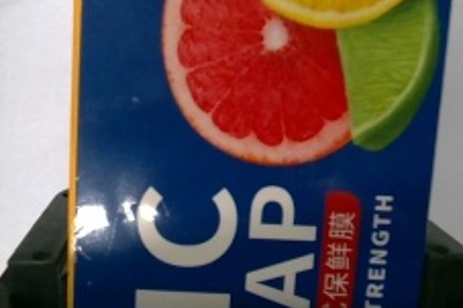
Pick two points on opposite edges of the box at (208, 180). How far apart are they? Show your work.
Real size ≈ 4.6 cm
Edge pixels: (69, 177), (430, 185)
Size in pixels = √((430 - 69)² + (185 - 177)²) = 361 px
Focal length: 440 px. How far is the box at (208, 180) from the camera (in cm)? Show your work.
Depth = focal length × real size / size in pixels = 440 × 4.6 / 361 = 5.6 cm
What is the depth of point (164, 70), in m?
0.055
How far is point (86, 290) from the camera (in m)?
0.058
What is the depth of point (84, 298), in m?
0.058
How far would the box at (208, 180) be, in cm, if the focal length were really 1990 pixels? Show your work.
Depth = focal length × real size / size in pixels = 1990 × 4.6 / 361 = 25.4 cm
